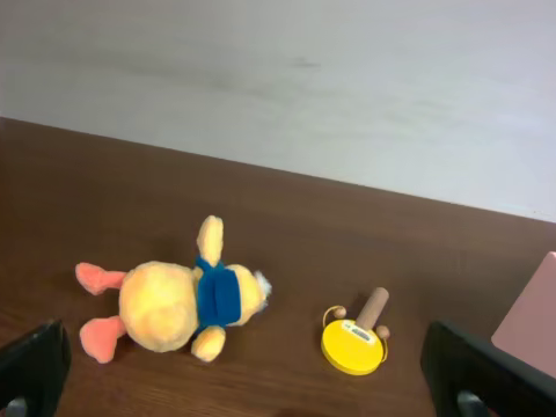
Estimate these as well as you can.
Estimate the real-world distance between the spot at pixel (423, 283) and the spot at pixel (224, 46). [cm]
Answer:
About 42.6 cm
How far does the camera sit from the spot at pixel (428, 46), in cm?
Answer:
About 53.2 cm
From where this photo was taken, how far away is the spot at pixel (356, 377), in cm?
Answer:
About 30.0 cm
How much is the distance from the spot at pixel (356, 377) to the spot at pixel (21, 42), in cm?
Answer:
About 69.8 cm
